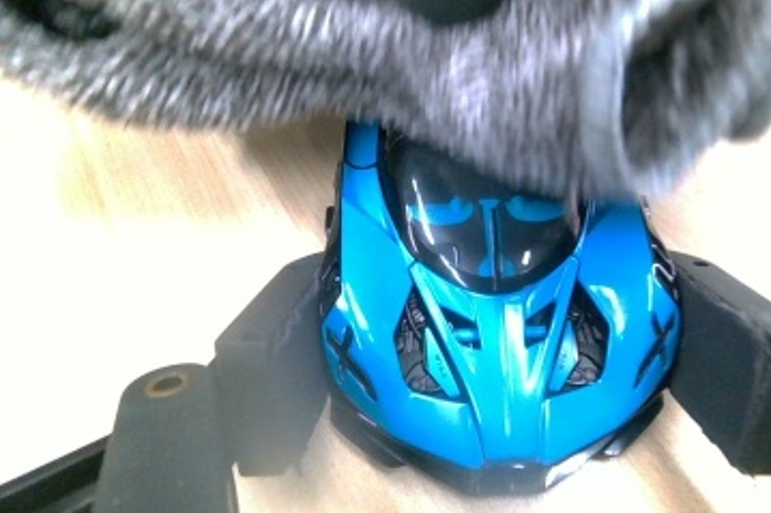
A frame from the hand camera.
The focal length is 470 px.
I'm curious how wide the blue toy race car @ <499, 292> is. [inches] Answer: Approximately 2.2 in.
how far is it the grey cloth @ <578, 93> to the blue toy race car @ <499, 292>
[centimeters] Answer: Looks like 3.1 cm.
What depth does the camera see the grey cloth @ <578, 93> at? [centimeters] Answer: Around 6.3 cm.
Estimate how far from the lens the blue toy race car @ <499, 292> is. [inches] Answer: Close to 2.9 in.
